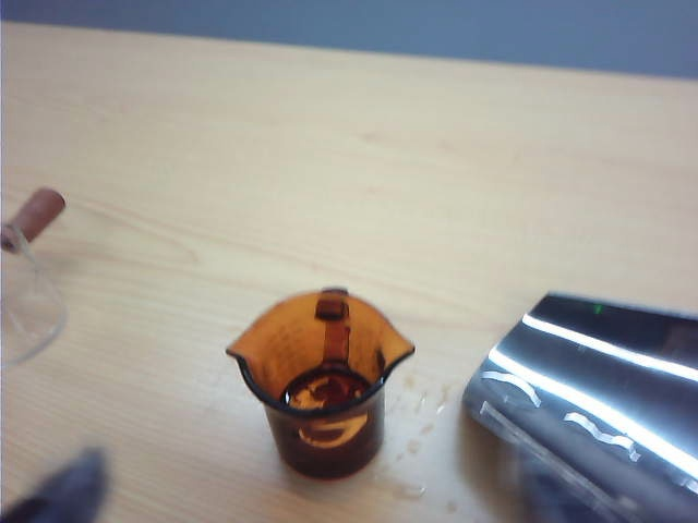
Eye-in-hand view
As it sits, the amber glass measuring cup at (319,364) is 62 mm tall.
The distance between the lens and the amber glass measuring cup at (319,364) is 233 mm.
